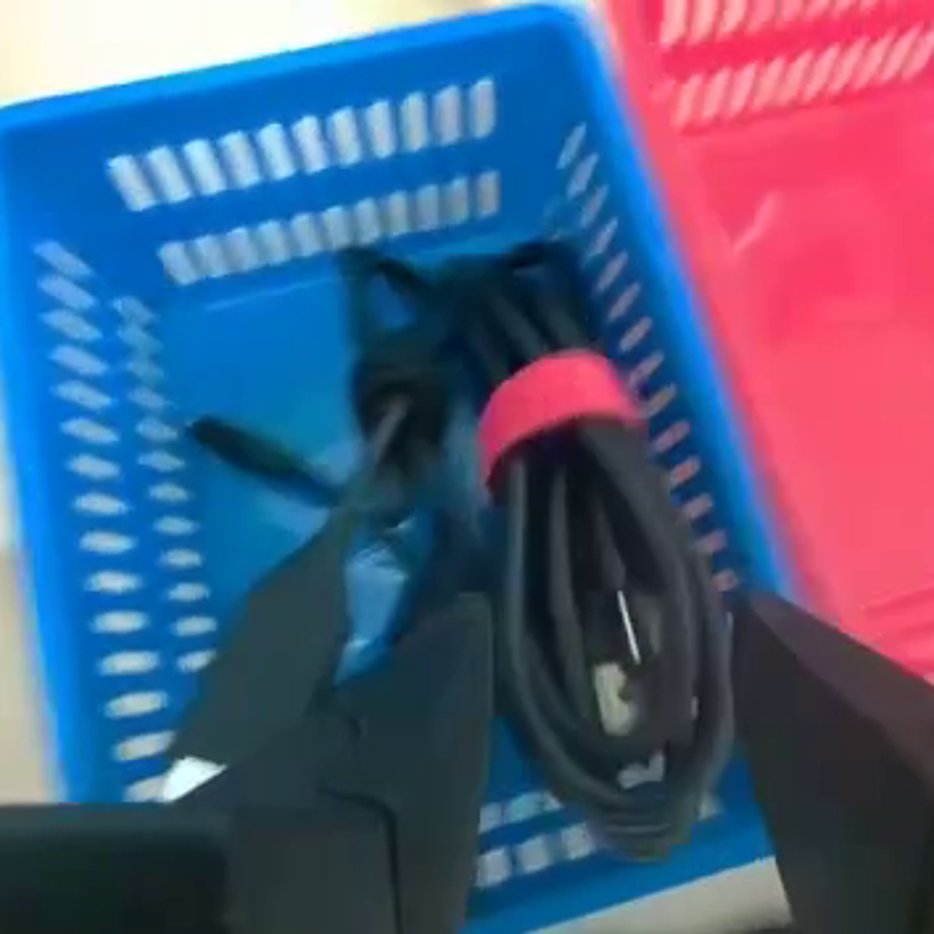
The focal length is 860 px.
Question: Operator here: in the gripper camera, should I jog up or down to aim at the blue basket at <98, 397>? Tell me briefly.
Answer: Shift up, then it points at the blue basket at <98, 397>.

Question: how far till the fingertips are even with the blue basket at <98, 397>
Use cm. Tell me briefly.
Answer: Around 5.8 cm forward.

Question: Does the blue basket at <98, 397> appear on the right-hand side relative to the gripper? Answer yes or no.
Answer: no

